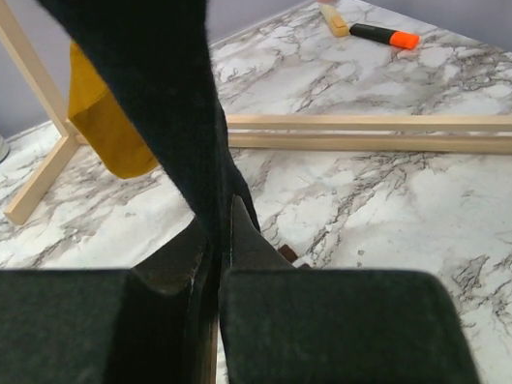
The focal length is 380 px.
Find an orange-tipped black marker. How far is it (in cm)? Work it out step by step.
Location: (402, 40)
Edges: (349, 28), (417, 43)
Span in pixels = √((417 − 349)² + (43 − 28)²) = 70 px
True span ≈ 10.8 cm
Depth = focal length × true span / span in pixels = 380 × 10.8 / 70 = 58.6 cm
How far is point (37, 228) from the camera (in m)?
0.416
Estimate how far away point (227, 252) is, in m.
0.089
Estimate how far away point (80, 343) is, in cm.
3.0
